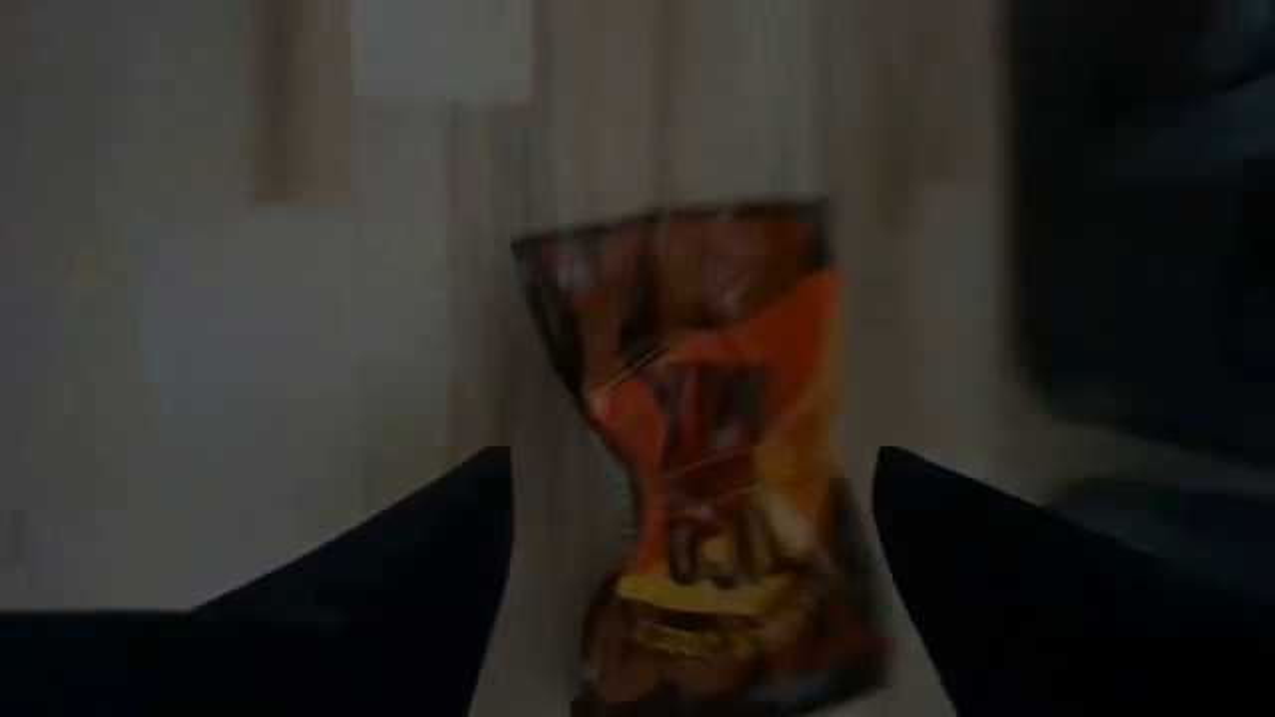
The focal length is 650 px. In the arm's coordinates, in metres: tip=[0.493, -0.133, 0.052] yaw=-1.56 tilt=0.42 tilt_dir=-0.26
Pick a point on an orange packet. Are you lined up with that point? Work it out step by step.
Orange packet: pixel (716, 449)
Spot straight below the gripper: (667, 452)
Offset right in the image: about 0.012 m
Offset up in the image: about 0.001 m
Image right, in the arm's axes = (cos(yaw), sin(yaw)) = (cos(-1.56), sin(-1.56)) = (0.011, -1.000)
Image up, in the arm's axes = (-sin(yaw), cos(yaw)) = (1.000, 0.011)
Move = offset right * image right + offset up * image up = 0.012 * (0.011, -1.000) + 0.001 * (1.000, 0.011) = (0.001, -0.012) m
Target = tip + move = (0.493, -0.133) + (0.001, -0.012) = (0.494, -0.145) m
Length of the move = sqrt(0.001^2 + (-0.012)^2) = 0.012 m
Lined up (within 0.02 m)? 0.012 < 0.02, so yes
